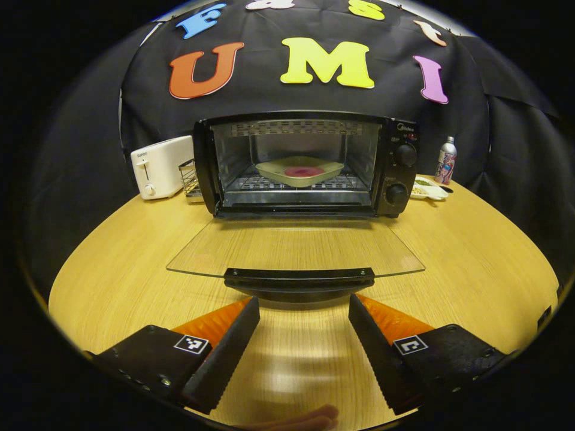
Checking: how far is point column 299, row 294 from my camera right now?
[1] 5.7 cm
[2] 9.1 cm
[3] 14.6 cm
3
Can you estimate how far point column 213, row 151 is from point column 374, row 326?
[1] 13.4 cm
[2] 129.6 cm
[3] 28.6 cm
[4] 60.9 cm
3
What's the camera depth reading for point column 258, row 234?
[1] 27.1 cm
[2] 16.9 cm
[3] 10.5 cm
1
Find the distance between point column 258, row 234 and point column 435, row 275.
[1] 49.7 cm
[2] 24.8 cm
2
Who is nearer to the camera, point column 374, row 326 or point column 213, row 151?
[1] point column 374, row 326
[2] point column 213, row 151
1
Would you say point column 279, row 321 sits under 7.1 cm away from the camera?
[1] No
[2] Yes
1
Give me the range from the camera to point column 435, row 275.
[1] 17.3 cm
[2] 35.2 cm
1
Estimate how far point column 394, row 190 lies from point column 279, row 321 in the physical scene.
[1] 38.6 cm
[2] 8.4 cm
[3] 23.3 cm
[4] 14.0 cm
3
